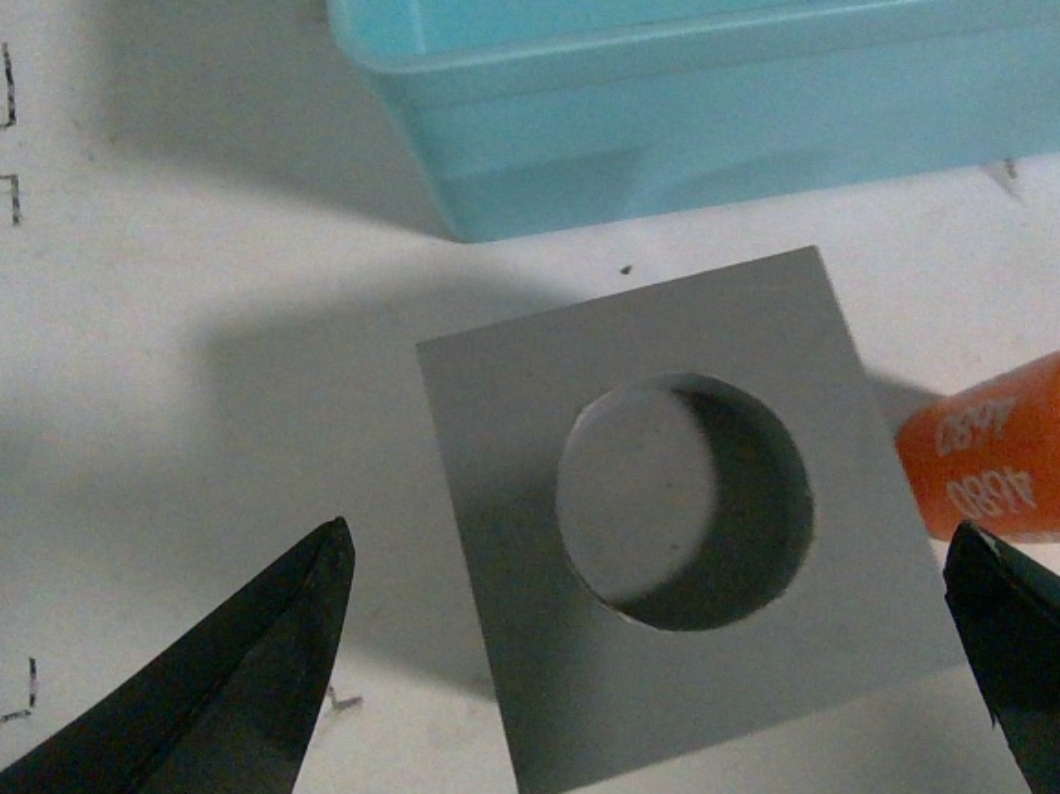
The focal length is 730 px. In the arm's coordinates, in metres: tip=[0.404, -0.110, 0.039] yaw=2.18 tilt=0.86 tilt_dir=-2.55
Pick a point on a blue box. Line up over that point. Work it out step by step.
Blue box: at (575, 75)
Spot straight below the gripper: (601, 560)
Error right in the image ≈ -0.008 m
Error up in the image ≈ 0.095 m
Image right, in the arm's axes = (cos(yaw), sin(yaw)) = (cos(2.18), sin(2.18)) = (-0.572, 0.820)
Image up, in the arm's axes = (-sin(yaw), cos(yaw)) = (-0.820, -0.572)
Move = error right × image right + error up × image up = -0.008 × (-0.572, 0.820) + 0.095 × (-0.820, -0.572) = (-0.073, -0.061) m
Target = tip + move = (0.404, -0.110) + (-0.073, -0.061) = (0.331, -0.171) m
Length of the move = √((-0.073)² + (-0.061)²) = 0.095 m
Lined up before moving (within 0.02 m)? 0.095 ≥ 0.02, so no
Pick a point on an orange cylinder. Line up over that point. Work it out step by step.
Orange cylinder: at (1038, 454)
Spot straight below the gripper: (601, 560)
Error right in the image ≈ 0.096 m
Error up in the image ≈ 0.023 m
Image right, in the arm's axes = (cos(yaw), sin(yaw)) = (cos(2.18), sin(2.18)) = (-0.572, 0.820)
Image up, in the arm's axes = (-sin(yaw), cos(yaw)) = (-0.820, -0.572)
Move = error right × image right + error up × image up = 0.096 × (-0.572, 0.820) + 0.023 × (-0.820, -0.572) = (-0.074, 0.066) m
Target = tip + move = (0.404, -0.110) + (-0.074, 0.066) = (0.330, -0.044) m
Length of the move = √((-0.074)² + 0.066²) = 0.099 m
Lined up before moving (within 0.02 m)? 0.099 ≥ 0.02, so no
